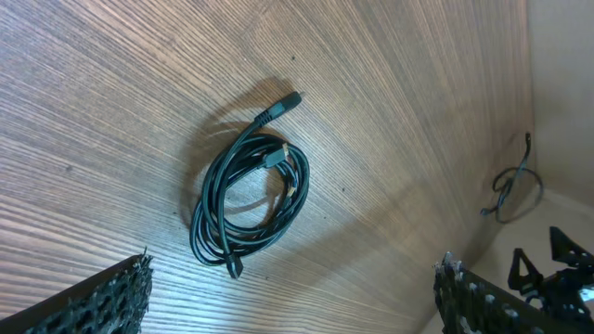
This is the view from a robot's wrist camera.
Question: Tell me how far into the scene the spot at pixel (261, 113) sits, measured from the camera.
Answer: approx. 25 centimeters

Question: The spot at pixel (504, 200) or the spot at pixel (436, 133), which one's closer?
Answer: the spot at pixel (436, 133)

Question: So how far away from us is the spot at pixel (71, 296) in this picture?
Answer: approx. 7 centimeters

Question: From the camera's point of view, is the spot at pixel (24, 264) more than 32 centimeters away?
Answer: no

